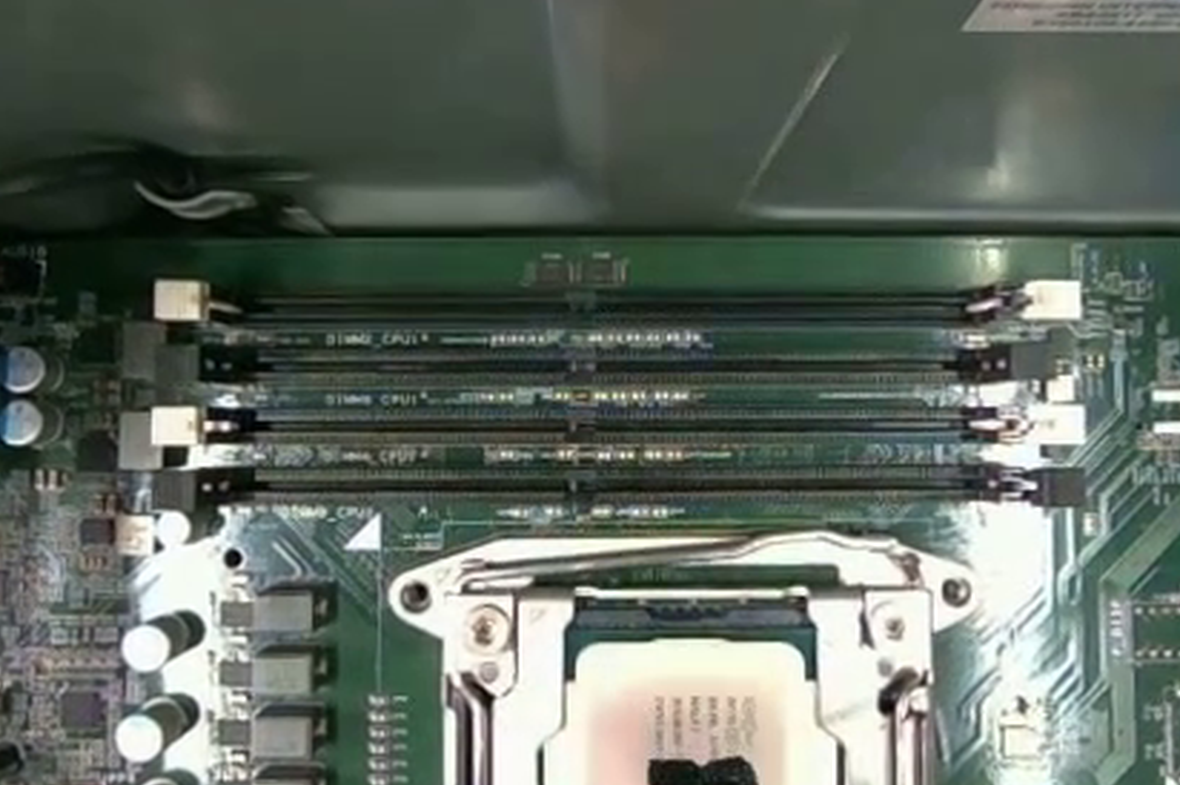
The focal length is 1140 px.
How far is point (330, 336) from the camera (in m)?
0.20
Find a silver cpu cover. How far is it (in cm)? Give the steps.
Pixel: (605, 657)
Edge pixels: (447, 719), (931, 733)
Apparent span = sqrt((931 - 447)^2 + (733 - 719)^2) = 484 px
Real span: about 8.2 cm
Distance from the camera = focal length * real span / apparent span = 1140 * 8.2 / 484 = 19.3 cm
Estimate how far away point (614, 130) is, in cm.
14.5
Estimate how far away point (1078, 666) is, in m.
0.20
